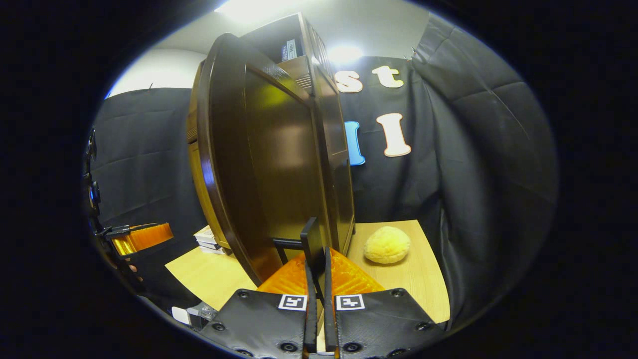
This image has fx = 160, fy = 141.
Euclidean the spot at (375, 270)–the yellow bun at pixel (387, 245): 4.5 in.
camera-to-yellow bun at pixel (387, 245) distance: 17.5 in.
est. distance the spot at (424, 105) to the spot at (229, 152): 43.6 in.
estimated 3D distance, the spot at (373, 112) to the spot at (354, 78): 13.3 in.
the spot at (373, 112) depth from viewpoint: 34.4 in.
